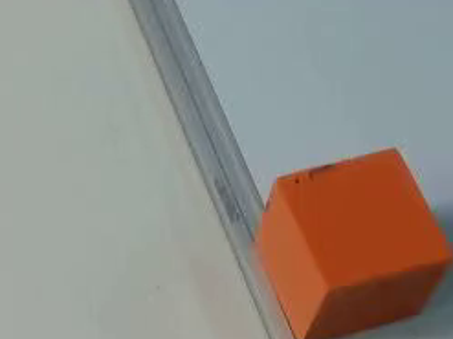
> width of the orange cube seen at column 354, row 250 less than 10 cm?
yes
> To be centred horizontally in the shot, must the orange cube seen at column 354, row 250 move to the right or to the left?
left
